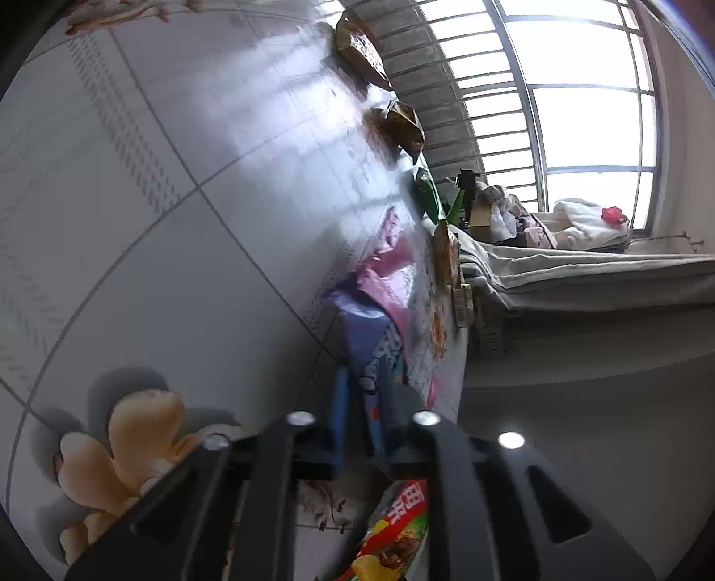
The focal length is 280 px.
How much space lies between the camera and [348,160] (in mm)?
187

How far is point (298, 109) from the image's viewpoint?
0.454 ft

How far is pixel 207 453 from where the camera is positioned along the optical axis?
6.1cm

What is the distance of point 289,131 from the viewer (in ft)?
0.43

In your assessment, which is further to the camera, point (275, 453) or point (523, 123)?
point (523, 123)

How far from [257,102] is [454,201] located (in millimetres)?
1417

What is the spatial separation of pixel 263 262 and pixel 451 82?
2.05m

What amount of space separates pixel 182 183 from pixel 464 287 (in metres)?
0.47

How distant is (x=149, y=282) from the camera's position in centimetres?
6.9

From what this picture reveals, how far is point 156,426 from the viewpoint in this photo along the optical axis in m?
0.06

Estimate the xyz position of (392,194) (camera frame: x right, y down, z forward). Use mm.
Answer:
(34, -107, 258)

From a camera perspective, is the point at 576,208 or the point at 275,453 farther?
the point at 576,208

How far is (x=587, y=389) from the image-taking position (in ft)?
3.57

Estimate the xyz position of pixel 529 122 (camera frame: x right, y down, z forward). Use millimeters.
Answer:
(1239, -1292, 1374)

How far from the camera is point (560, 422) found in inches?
53.74

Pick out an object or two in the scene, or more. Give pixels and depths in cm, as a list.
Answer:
- cardboard box (480,216): 142.2 cm

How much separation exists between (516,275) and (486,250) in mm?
237
